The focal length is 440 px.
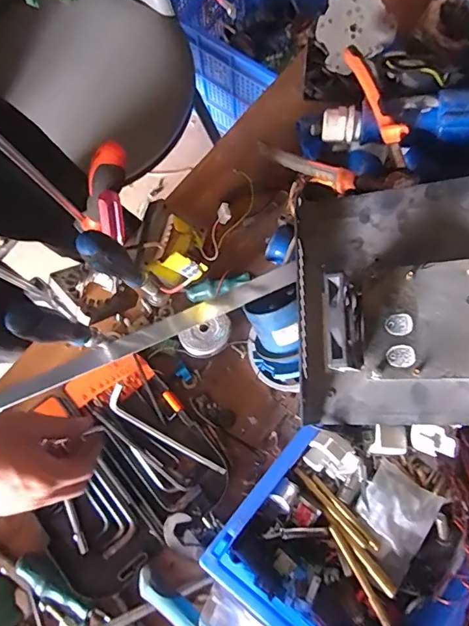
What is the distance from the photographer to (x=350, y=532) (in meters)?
0.417

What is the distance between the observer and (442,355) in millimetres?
363

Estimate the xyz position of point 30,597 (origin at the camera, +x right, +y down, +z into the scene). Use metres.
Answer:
(-0.221, 0.310, 0.480)

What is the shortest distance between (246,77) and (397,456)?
3.166ft

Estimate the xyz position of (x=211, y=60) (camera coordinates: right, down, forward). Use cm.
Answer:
(-5.3, -61.5, 110.5)

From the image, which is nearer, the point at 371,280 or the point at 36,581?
the point at 371,280

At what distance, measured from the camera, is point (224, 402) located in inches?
20.67

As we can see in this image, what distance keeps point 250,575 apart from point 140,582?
0.116m

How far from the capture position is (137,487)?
49.2cm

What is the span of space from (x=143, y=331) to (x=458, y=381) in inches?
14.25

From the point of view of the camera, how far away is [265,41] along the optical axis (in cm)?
126.5

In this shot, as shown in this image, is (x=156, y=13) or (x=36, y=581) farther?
(x=156, y=13)

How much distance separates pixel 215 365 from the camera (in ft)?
1.757

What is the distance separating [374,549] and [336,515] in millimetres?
44

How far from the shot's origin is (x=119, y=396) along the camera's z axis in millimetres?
517

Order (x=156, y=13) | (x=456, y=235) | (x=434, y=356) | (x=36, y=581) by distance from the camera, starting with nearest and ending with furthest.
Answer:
(x=434, y=356) → (x=456, y=235) → (x=36, y=581) → (x=156, y=13)

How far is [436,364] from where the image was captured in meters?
0.364

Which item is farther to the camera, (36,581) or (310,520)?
(36,581)

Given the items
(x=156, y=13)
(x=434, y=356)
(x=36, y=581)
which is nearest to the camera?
(x=434, y=356)

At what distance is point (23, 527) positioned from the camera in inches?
20.51

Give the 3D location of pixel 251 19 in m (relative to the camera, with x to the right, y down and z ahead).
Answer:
(0.051, -0.825, 1.277)

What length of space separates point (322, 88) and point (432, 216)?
0.963 ft

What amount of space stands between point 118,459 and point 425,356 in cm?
34.5
